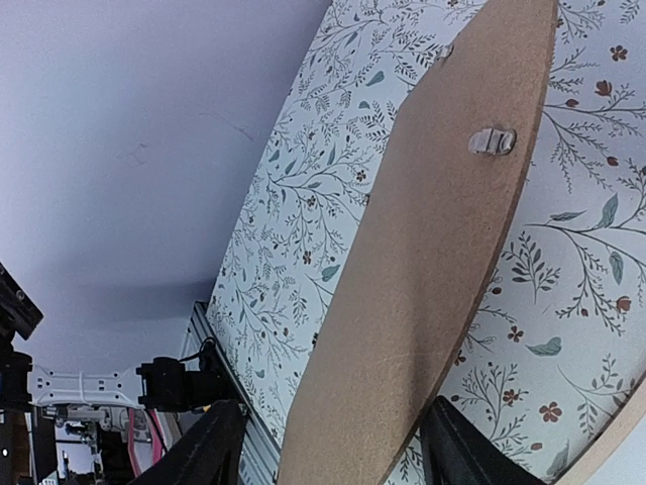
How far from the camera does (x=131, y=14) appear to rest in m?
0.417

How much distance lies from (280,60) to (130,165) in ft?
1.100

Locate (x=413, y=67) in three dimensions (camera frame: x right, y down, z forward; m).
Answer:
(0.104, -0.203, 0.360)

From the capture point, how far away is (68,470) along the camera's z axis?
2.077m

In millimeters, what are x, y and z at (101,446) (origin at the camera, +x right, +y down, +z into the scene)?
(-2272, 2086, 2557)

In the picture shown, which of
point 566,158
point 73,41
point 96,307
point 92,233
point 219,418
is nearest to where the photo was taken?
point 219,418

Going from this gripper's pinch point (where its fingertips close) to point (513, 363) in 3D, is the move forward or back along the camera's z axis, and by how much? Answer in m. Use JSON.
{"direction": "forward", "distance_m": 0.133}

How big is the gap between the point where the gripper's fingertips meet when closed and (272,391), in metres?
0.396

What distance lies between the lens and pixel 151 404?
43.6cm

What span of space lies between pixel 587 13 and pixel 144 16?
0.605 m

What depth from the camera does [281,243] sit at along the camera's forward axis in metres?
0.495

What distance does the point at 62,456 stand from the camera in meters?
2.184

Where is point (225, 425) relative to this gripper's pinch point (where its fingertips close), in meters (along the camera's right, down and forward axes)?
(-0.027, -0.005, -0.016)

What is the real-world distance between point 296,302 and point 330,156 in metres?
0.197

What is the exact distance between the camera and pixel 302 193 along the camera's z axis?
47.9cm

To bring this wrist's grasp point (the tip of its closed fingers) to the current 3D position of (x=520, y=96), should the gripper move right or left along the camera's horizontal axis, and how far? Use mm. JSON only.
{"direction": "right", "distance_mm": 56}

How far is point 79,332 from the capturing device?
0.589 metres

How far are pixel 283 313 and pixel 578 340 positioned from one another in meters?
0.359

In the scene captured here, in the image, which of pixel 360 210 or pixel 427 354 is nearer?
pixel 427 354

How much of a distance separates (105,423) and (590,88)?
5.370 ft

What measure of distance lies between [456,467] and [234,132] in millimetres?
636

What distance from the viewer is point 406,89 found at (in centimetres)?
36.3

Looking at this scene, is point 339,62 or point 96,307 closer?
point 339,62

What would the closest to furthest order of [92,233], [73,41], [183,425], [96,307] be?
[73,41] → [92,233] → [96,307] → [183,425]

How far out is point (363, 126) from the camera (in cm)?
40.7

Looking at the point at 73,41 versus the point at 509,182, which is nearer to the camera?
the point at 509,182

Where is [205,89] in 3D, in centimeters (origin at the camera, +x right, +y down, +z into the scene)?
(-21.1, -26.6, 54.3)
